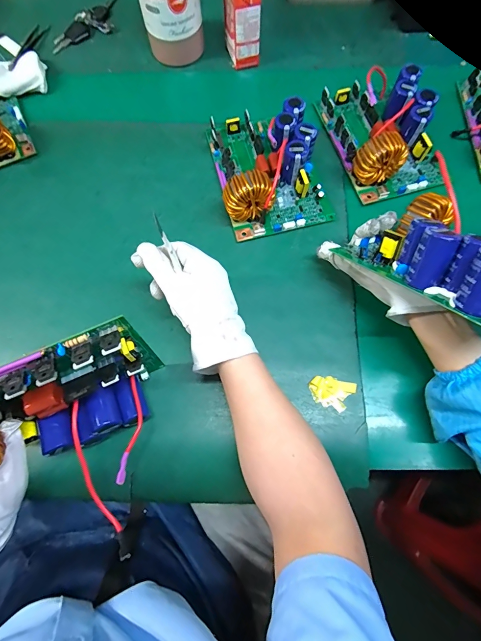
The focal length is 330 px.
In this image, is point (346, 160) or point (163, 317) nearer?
point (163, 317)

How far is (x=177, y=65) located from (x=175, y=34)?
5.4 cm

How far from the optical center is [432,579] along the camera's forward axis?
1065 millimetres

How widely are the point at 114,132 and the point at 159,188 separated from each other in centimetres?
12.6

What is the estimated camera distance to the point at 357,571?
10.80 inches

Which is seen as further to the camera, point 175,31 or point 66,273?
point 175,31

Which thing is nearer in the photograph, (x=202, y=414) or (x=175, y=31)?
(x=202, y=414)

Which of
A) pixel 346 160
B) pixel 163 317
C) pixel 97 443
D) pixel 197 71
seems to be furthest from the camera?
pixel 197 71

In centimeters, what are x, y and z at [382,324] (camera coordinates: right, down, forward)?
(17.6, 0.5, 41.1)

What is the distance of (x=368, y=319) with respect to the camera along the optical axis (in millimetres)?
414

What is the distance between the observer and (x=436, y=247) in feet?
0.96

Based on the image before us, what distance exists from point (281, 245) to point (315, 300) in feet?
0.29

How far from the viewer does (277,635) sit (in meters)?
0.25

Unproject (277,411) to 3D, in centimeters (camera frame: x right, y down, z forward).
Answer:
(3.5, 8.6, 31.4)

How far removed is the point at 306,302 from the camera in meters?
0.42

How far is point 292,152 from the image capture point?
1.391 feet

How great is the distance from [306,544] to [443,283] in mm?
270

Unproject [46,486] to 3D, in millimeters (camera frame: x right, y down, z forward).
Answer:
(-209, 179, 358)

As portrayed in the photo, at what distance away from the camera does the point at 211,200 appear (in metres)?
0.47

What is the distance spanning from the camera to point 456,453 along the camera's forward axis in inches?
14.36

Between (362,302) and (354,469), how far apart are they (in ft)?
0.64

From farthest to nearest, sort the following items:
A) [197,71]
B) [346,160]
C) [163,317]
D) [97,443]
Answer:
[197,71]
[346,160]
[163,317]
[97,443]

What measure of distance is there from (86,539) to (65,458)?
0.536 feet
